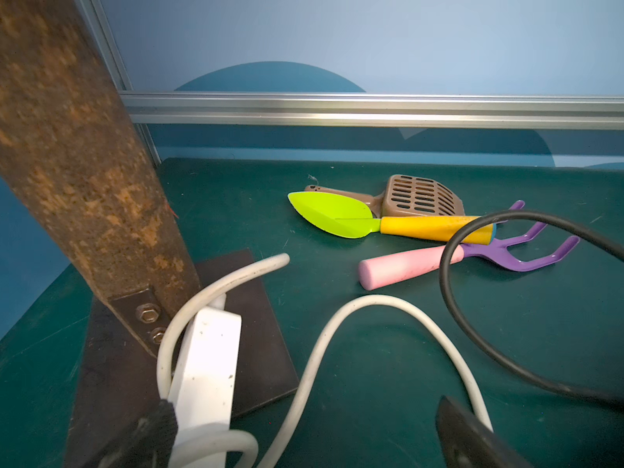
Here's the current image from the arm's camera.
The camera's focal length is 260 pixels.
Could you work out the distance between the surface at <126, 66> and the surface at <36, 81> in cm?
34.9
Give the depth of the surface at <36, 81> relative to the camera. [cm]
7.8
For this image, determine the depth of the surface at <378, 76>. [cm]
35.5
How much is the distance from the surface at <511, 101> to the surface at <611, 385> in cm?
28.0
